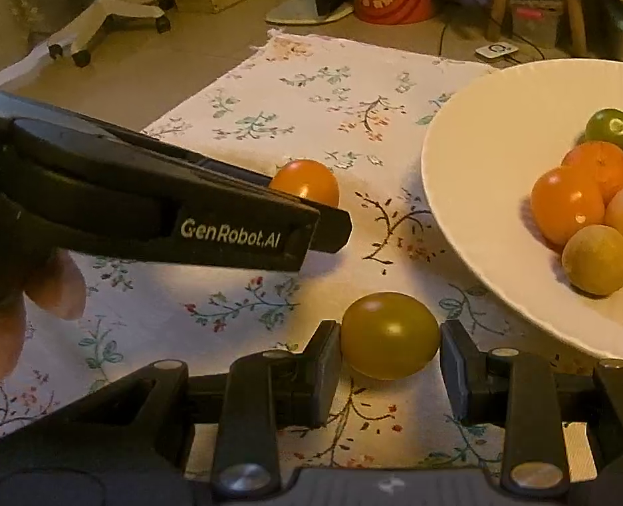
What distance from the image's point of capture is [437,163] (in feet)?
0.660

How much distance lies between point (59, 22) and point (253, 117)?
1.895 m

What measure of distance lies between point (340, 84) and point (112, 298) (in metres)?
0.217

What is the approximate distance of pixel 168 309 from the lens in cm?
22.5

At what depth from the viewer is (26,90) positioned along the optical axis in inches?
58.10

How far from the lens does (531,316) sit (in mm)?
138

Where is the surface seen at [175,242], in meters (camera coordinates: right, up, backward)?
(-0.029, 0.002, -0.104)

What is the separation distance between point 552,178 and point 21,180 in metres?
0.184

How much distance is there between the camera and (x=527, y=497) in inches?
2.05

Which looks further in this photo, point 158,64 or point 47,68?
point 47,68

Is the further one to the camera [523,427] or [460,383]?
[460,383]

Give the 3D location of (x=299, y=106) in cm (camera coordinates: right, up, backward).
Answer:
(-1.0, 10.0, -32.8)

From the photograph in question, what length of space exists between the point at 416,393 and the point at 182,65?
4.307ft

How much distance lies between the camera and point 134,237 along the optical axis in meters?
0.097

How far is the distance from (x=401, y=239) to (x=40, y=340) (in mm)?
190

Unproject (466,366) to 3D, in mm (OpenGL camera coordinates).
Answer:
(33, -25, -101)

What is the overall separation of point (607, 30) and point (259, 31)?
37.60 inches

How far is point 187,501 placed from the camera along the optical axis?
5.4 centimetres

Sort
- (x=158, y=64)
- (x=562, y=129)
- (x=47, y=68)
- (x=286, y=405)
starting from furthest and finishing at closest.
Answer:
1. (x=47, y=68)
2. (x=158, y=64)
3. (x=562, y=129)
4. (x=286, y=405)

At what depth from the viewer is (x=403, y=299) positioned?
0.457ft

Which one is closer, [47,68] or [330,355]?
[330,355]

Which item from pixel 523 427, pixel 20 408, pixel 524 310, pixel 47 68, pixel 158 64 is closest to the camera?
pixel 523 427

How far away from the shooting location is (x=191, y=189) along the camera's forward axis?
0.101 metres
